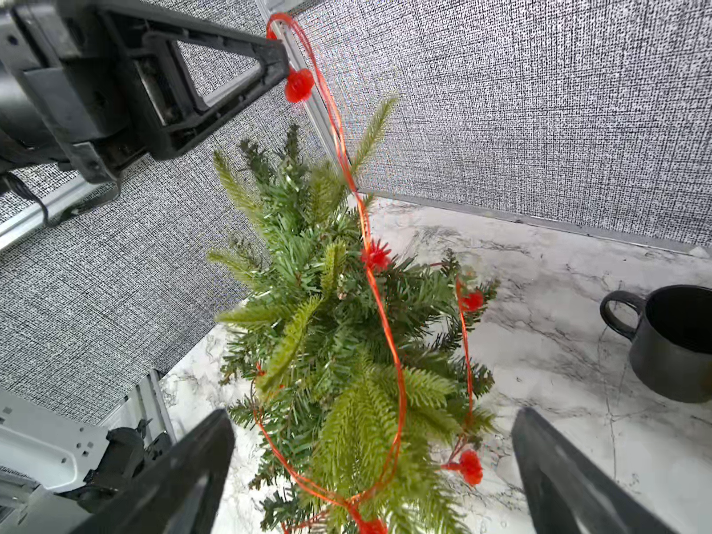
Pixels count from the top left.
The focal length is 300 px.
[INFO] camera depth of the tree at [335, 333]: 21 cm
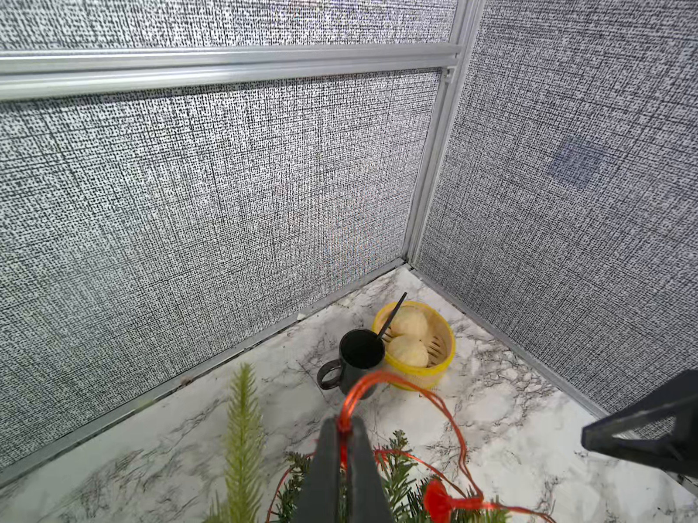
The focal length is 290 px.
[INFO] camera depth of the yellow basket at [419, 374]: 52 cm
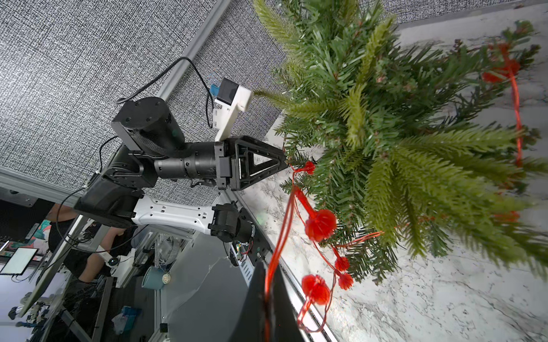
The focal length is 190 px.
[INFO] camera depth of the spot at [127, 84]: 62 cm
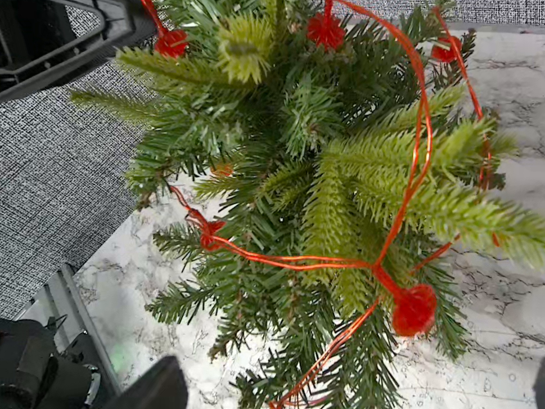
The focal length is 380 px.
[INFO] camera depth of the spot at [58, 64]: 22 cm
